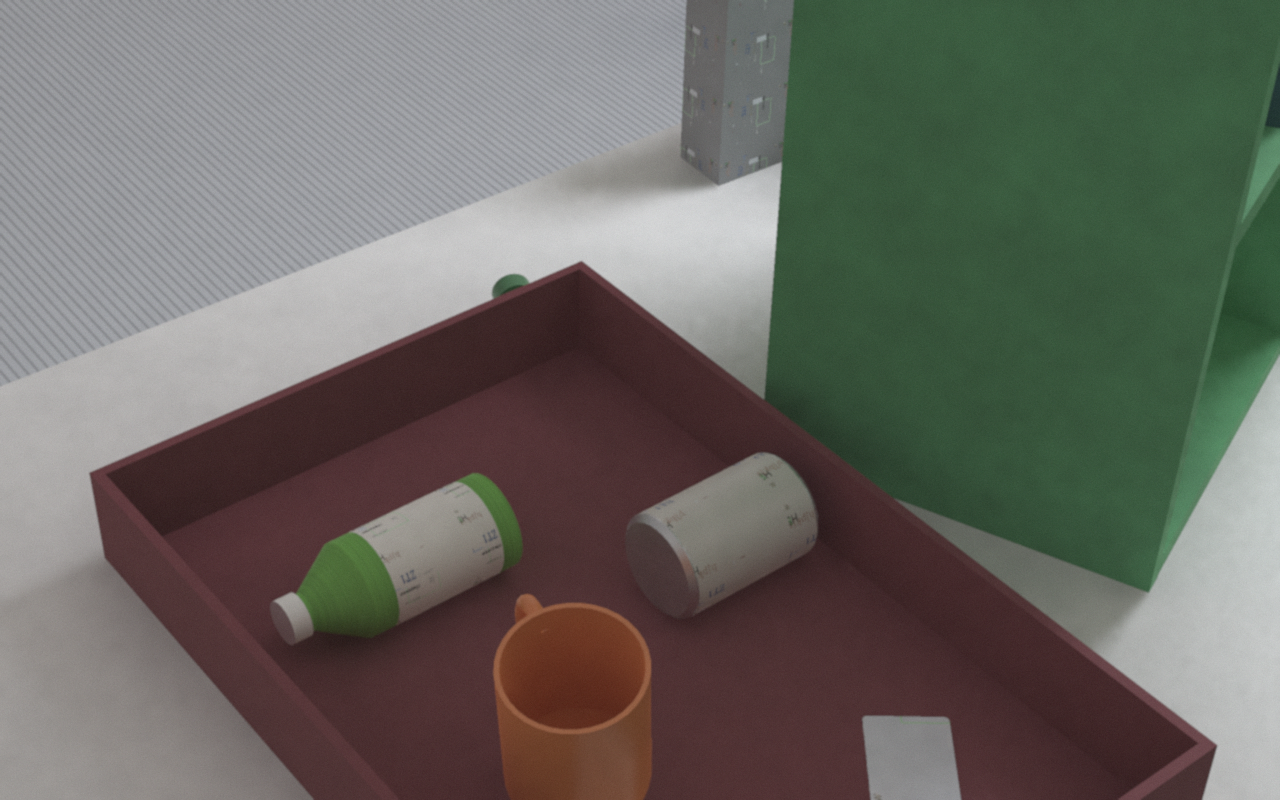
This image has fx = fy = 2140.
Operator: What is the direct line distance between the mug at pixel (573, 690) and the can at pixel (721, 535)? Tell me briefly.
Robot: About 0.5ft apart.
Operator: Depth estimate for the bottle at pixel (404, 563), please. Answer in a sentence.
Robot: That's 4.4ft.
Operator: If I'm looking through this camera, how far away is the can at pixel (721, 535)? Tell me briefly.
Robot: 4.5ft, roughly.
